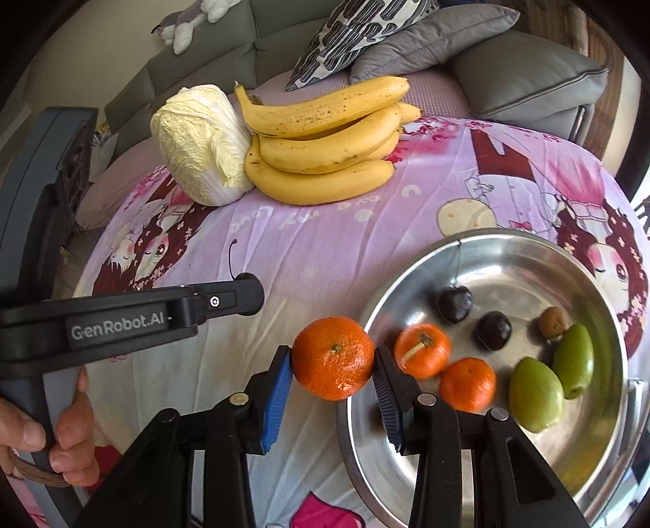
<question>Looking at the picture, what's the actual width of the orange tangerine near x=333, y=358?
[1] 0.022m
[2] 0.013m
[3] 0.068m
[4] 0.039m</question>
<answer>[4]</answer>
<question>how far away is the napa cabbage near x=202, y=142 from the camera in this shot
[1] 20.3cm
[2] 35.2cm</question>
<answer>[1]</answer>
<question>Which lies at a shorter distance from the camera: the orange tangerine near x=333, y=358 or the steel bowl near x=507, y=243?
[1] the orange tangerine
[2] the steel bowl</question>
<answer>[1]</answer>
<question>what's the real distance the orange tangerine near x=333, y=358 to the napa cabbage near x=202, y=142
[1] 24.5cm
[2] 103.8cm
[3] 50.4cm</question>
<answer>[1]</answer>
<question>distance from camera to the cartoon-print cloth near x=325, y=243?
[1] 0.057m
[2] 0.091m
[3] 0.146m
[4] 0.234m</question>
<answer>[4]</answer>
